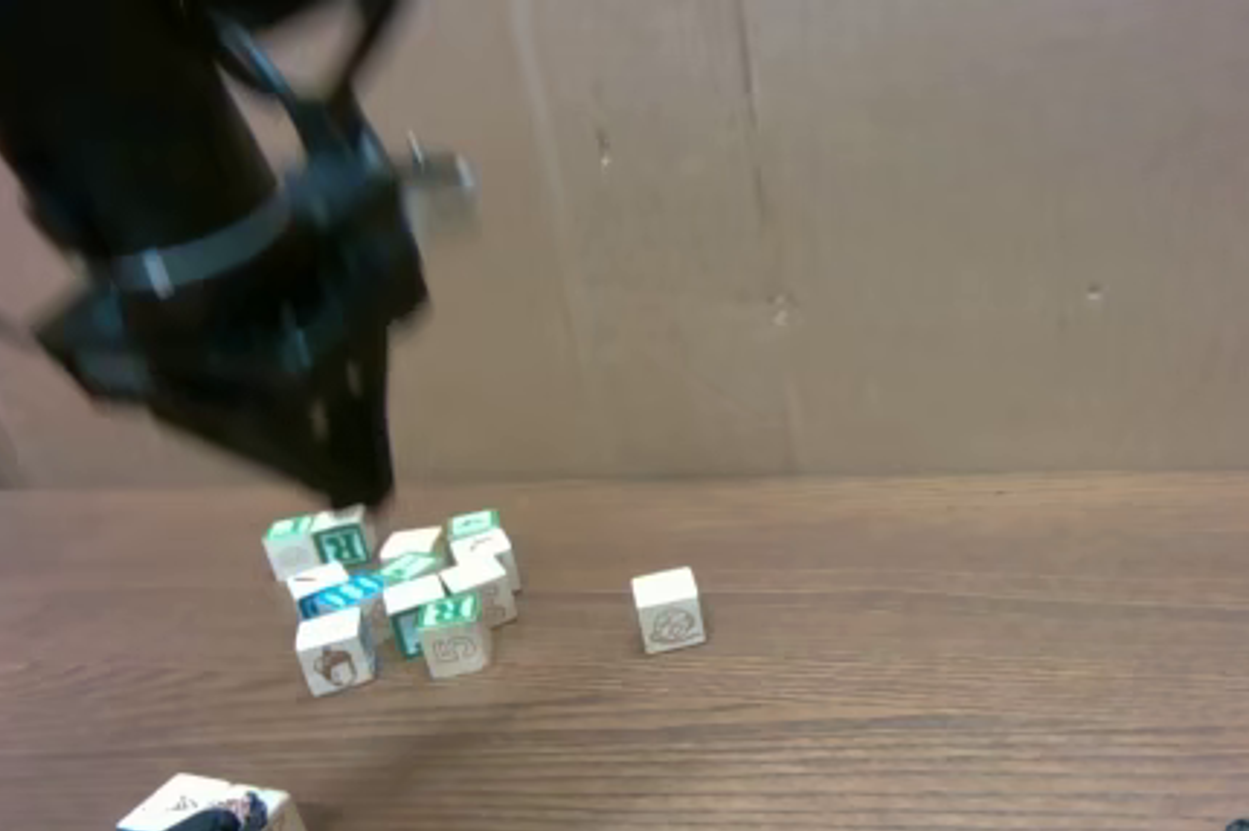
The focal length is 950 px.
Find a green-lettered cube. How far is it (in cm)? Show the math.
Location: (454, 634)
Opposite edges: (445, 600), (465, 673)
Span in the image = sqrt((465 - 445)^2 + (673 - 600)^2) = 76 px
True span: about 3.8 cm
Depth = focal length * true span / span in the image = 950 * 3.8 / 76 = 47.5 cm
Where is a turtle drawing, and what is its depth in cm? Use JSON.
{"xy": [675, 623], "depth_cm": 46.5}
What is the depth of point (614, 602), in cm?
52.5
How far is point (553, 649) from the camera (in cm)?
48.8
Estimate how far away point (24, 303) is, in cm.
82.4
